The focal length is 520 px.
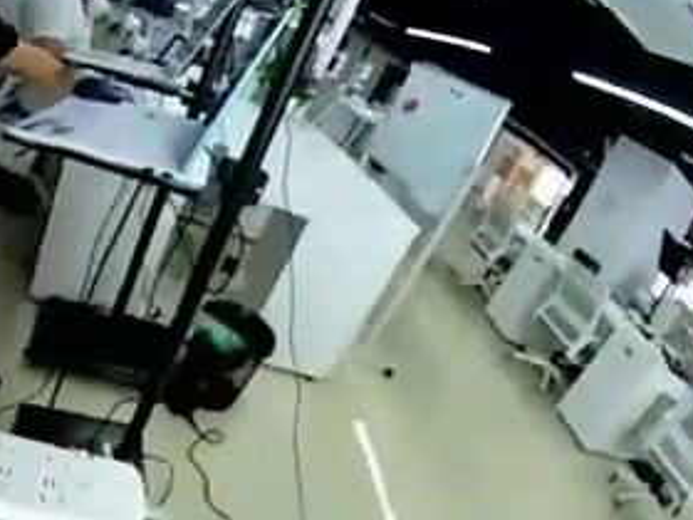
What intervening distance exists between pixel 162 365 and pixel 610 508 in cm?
288.8

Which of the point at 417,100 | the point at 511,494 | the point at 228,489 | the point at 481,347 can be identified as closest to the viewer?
the point at 228,489

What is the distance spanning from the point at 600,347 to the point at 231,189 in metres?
3.264

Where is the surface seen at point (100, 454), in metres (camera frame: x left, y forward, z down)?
(0.588, 1.102, 0.473)

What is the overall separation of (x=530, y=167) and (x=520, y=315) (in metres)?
2.043

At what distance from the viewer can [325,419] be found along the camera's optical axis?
1.904 m

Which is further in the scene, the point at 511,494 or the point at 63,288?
the point at 511,494

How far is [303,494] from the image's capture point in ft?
4.924

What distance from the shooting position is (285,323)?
1.925 metres

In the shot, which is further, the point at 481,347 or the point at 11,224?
the point at 481,347

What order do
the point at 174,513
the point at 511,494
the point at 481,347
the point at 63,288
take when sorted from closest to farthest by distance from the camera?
the point at 174,513 < the point at 63,288 < the point at 511,494 < the point at 481,347

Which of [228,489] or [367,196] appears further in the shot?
[367,196]

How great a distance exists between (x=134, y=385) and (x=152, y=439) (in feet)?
0.736

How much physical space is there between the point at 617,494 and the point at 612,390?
67.1cm

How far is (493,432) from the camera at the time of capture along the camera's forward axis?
2.617 meters

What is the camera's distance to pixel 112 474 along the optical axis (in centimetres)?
35.3

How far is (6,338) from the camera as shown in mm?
1374

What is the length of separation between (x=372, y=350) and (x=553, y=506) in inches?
49.51

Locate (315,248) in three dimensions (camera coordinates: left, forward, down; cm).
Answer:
(10.9, 185.8, -3.9)

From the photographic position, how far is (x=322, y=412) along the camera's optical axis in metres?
1.944

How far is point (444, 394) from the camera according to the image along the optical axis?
8.701 ft

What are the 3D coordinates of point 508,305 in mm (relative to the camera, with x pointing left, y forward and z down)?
(-1332, 4104, 330)

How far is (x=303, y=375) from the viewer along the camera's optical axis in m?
2.094
